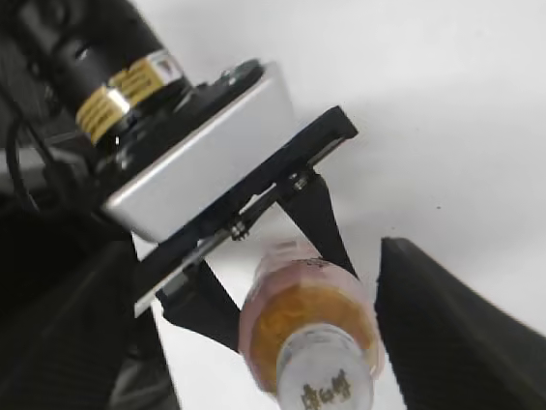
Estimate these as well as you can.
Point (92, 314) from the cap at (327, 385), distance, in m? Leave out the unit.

0.082

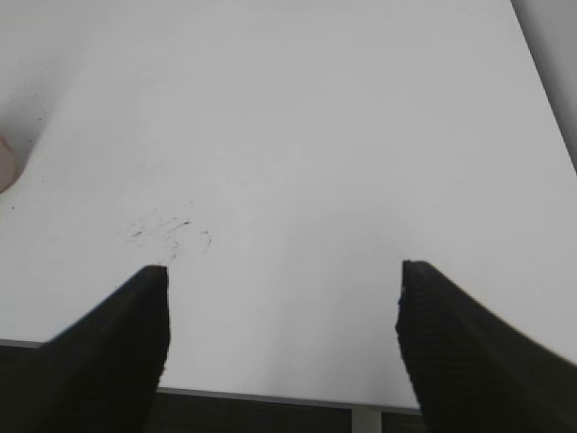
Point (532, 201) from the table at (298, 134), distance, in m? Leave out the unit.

0.231

